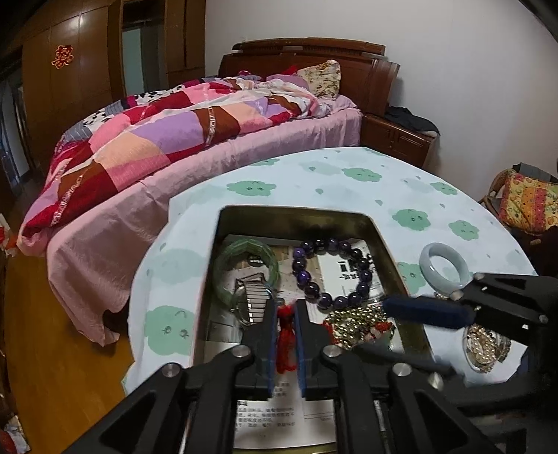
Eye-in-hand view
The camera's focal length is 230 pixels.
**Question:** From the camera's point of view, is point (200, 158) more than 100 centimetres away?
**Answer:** no

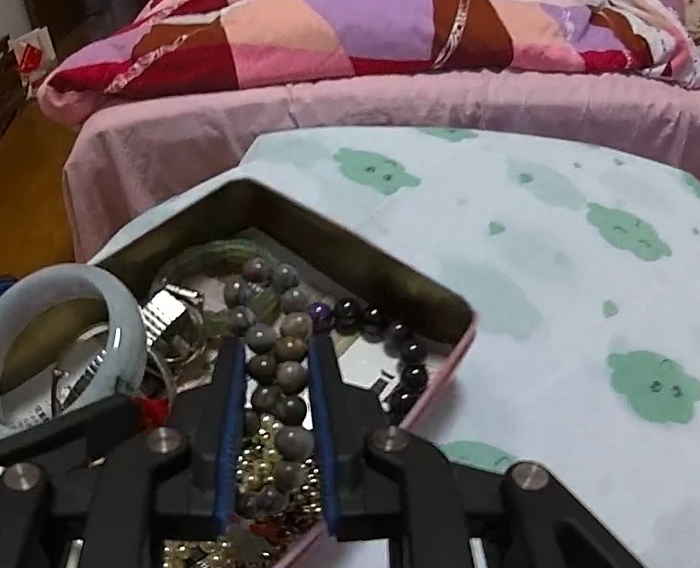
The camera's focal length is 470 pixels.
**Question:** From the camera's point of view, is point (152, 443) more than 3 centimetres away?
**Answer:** yes

